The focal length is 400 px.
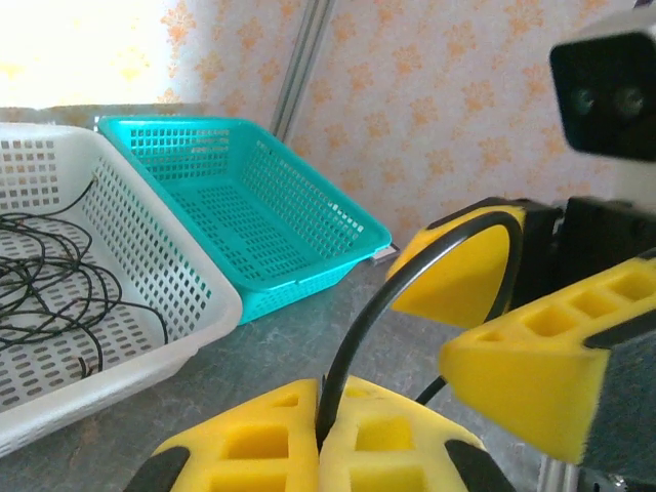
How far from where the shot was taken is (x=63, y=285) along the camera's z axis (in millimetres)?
417

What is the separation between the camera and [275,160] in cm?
65.8

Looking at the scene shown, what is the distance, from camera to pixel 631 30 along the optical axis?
0.115 meters

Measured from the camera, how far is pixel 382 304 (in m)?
0.080

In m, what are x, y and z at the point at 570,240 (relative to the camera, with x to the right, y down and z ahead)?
(0.099, -0.003, 0.160)

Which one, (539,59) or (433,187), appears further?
(433,187)

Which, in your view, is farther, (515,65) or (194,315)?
(515,65)

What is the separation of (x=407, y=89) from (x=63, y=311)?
2.042 ft

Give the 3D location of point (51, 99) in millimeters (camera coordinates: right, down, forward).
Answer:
(-343, -186, 504)

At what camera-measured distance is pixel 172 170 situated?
62.6 centimetres

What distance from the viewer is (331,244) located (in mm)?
605

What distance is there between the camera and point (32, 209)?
475 mm

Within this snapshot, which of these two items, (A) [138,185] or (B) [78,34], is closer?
(A) [138,185]

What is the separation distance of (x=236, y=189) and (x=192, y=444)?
0.660 meters

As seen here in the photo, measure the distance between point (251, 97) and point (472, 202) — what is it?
0.459 m

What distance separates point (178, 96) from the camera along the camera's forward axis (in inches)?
25.62

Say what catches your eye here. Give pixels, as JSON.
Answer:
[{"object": "black cable", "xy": [359, 318]}]

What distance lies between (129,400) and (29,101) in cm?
38.5
